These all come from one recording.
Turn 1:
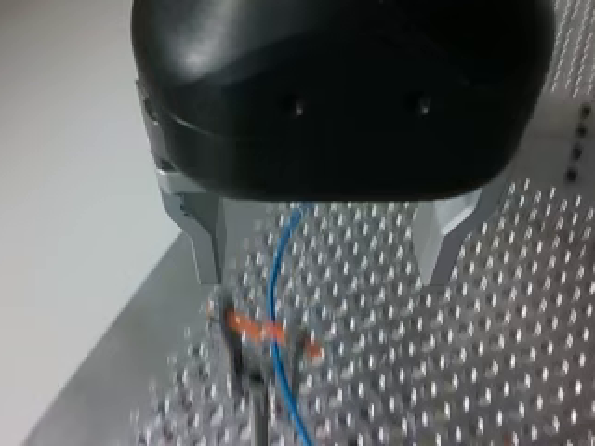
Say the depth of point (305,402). 33.9 cm
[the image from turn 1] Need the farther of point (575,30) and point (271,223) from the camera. point (575,30)
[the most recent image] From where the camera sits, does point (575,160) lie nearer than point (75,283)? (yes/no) no
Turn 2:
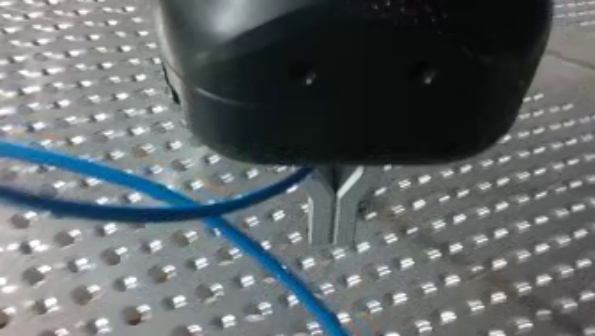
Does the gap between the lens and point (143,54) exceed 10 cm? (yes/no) yes
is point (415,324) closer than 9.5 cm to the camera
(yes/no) no
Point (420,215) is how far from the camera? 26.2 cm
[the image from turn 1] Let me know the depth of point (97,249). 41.5 cm
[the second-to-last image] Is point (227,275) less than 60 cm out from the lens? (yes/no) yes
